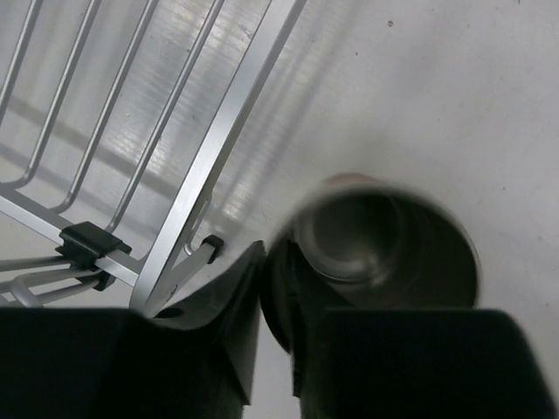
Which is nearer in depth, the point at (240,318) or the point seen at (384,244)? -> the point at (240,318)
how far the point at (250,241) from the point at (500,48) -> approx. 0.172 m
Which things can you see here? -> a dark cup, a metal rack, black gripper fingers
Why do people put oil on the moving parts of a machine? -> Oil reduces friction, so the parts move smoothly and wear out more slowly.
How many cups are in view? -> There is one cup.
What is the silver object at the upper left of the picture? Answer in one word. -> rack
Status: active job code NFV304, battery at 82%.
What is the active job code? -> NFV304
